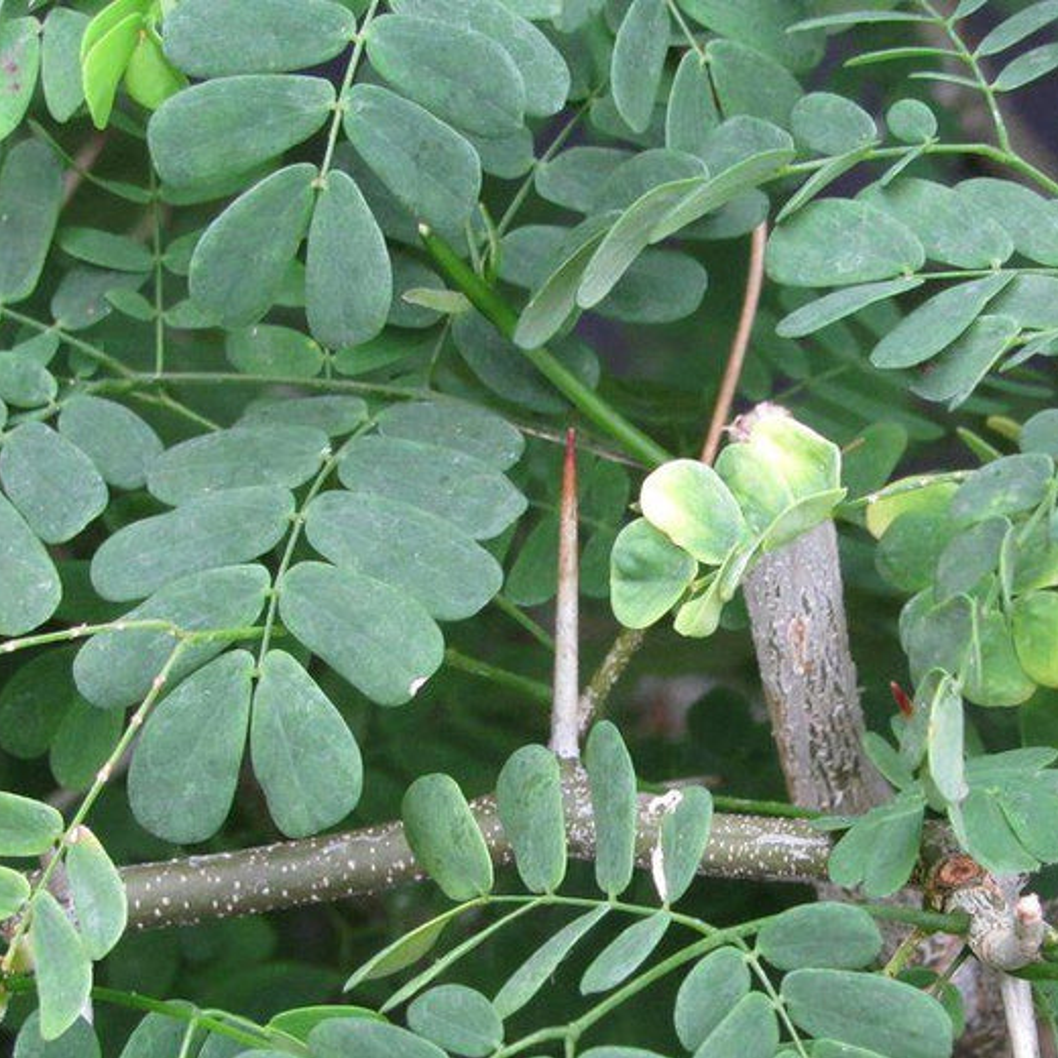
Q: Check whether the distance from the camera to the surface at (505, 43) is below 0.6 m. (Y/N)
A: Y
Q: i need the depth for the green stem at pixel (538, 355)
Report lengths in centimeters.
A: 31 cm
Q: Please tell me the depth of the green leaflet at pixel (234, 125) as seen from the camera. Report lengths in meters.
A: 0.28 m
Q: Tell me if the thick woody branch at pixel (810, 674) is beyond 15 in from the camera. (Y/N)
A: N
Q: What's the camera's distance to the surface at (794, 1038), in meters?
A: 0.26 m
